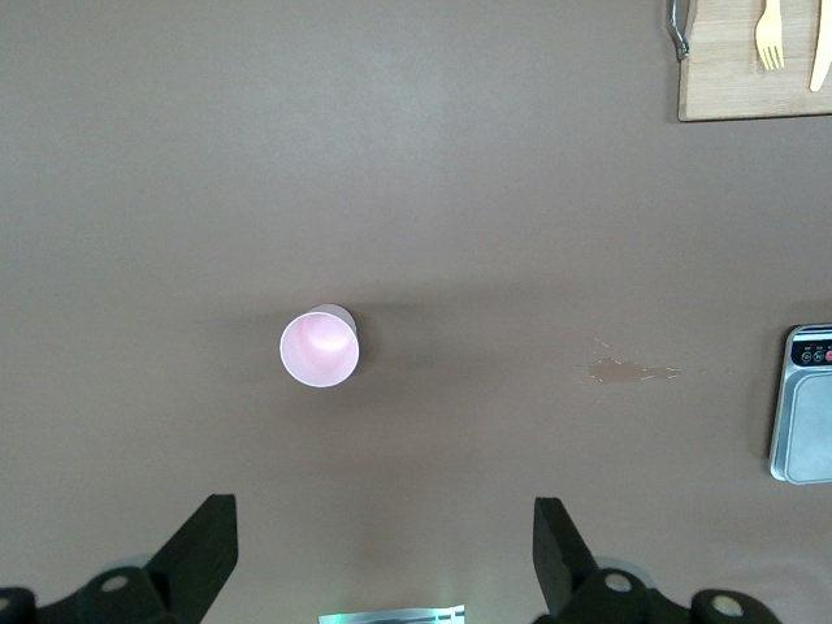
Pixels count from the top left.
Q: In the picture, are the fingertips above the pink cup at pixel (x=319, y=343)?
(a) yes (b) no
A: b
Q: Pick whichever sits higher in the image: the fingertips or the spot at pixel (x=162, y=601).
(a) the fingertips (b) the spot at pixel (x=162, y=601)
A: a
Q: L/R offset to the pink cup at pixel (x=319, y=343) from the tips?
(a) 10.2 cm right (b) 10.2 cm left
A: b
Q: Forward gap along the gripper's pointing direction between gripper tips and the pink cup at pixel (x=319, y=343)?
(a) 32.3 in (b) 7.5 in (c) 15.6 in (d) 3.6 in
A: c
